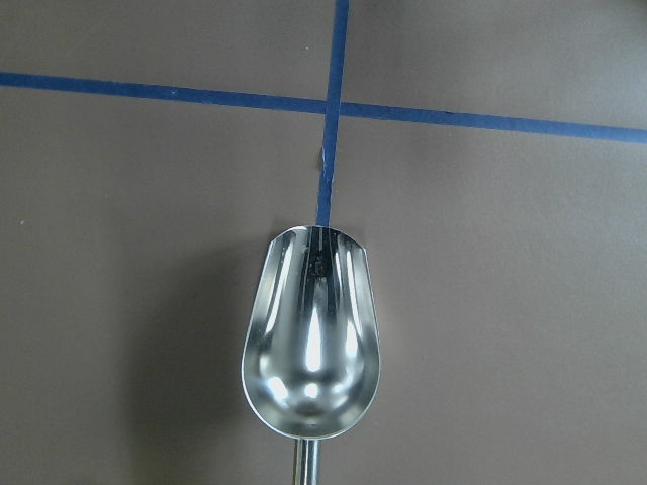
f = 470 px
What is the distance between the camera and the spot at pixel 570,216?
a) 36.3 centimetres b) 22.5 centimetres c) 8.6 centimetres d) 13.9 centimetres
a
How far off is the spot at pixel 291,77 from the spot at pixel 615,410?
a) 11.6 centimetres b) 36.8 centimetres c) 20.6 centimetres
b
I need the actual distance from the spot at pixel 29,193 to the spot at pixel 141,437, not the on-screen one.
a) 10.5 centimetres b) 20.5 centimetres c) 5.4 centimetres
b
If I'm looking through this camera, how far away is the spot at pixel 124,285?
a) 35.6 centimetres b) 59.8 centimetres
a
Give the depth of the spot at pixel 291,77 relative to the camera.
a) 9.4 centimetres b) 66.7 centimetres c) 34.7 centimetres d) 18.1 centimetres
c
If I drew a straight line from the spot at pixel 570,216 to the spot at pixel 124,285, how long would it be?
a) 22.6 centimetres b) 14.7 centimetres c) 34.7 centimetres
c
